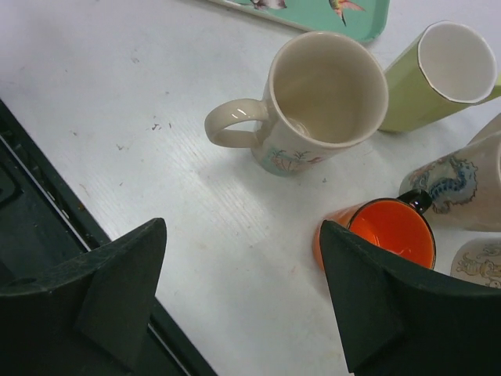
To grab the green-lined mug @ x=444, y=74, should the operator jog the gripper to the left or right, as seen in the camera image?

right

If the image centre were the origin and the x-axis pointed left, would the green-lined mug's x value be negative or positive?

negative

